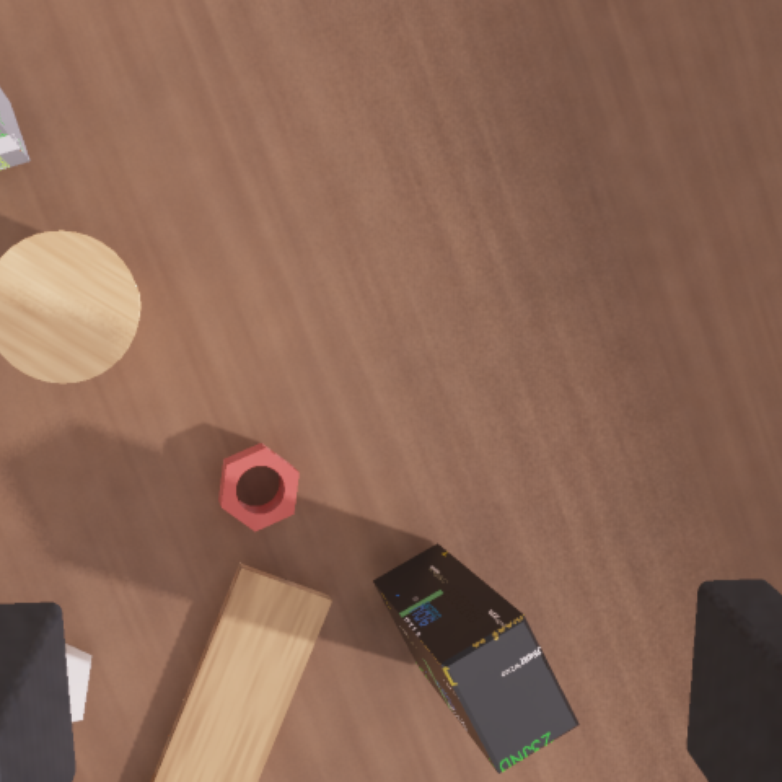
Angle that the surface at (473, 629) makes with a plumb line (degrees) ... 0
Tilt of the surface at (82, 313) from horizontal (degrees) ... 0
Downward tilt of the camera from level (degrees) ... 75
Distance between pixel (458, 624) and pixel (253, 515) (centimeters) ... 5.2
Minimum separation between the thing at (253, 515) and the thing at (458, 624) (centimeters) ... 2.7
